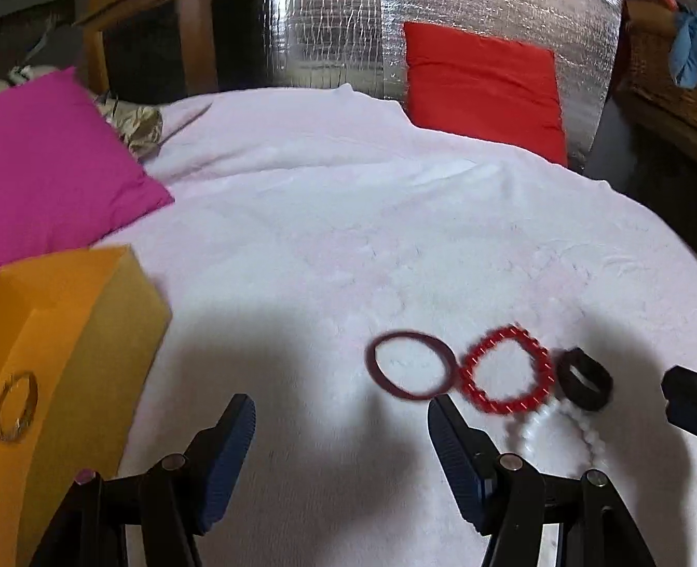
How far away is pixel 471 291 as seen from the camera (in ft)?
0.728

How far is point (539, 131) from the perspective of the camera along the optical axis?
1.899 ft

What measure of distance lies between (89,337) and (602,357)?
1.048ft

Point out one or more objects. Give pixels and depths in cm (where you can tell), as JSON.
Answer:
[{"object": "silver foil panel", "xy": [335, 23]}, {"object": "red bead bracelet", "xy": [508, 371]}, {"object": "white cover", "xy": [340, 252], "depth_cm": 25.2}]

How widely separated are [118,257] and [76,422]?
0.298ft

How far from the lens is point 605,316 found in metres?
0.204

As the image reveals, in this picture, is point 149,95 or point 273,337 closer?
point 273,337

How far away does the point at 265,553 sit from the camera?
9.9 cm

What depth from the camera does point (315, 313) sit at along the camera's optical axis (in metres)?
0.205

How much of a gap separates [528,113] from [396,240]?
61.0 cm

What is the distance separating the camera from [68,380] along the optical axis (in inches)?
3.74

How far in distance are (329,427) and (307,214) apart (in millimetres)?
206

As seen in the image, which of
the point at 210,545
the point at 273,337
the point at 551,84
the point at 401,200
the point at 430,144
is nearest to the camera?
the point at 210,545

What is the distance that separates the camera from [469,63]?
1.940ft

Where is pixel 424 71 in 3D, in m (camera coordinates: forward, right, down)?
(0.618, 0.180, -0.503)

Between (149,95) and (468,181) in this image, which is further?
(149,95)

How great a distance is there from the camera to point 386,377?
173 millimetres

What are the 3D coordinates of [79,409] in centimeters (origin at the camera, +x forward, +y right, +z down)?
(9.8, -12.4, 5.4)
